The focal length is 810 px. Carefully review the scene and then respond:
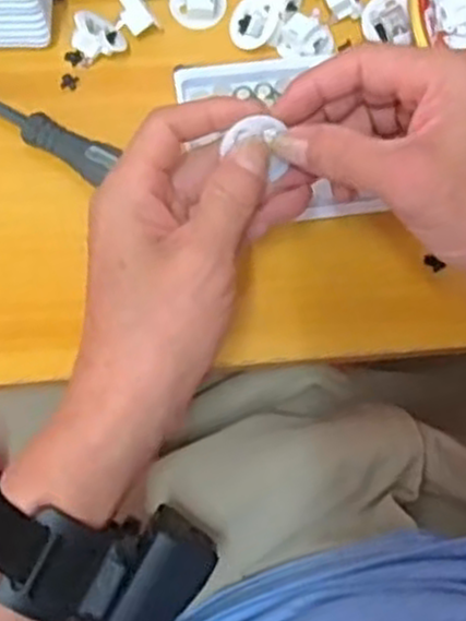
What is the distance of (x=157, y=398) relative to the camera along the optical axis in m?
0.32

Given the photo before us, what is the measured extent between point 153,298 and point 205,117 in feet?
0.27

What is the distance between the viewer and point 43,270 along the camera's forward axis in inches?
16.12

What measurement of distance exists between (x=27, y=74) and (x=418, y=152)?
226 mm

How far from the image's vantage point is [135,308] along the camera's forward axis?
315 mm

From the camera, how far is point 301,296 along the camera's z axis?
16.31 inches

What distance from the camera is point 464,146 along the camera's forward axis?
1.023 feet

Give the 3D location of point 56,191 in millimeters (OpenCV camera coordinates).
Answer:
(-92, -62, 418)

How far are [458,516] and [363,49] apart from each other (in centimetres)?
22.4

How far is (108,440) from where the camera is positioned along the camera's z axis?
31.5 centimetres

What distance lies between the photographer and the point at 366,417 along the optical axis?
408mm

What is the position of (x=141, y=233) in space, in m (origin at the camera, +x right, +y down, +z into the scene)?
(-0.036, -0.031, 0.319)

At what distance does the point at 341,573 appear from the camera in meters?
0.37

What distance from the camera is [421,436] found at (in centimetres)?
40.5

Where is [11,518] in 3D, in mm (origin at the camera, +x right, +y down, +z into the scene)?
(-81, 73, 310)

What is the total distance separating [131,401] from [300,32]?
0.24 metres
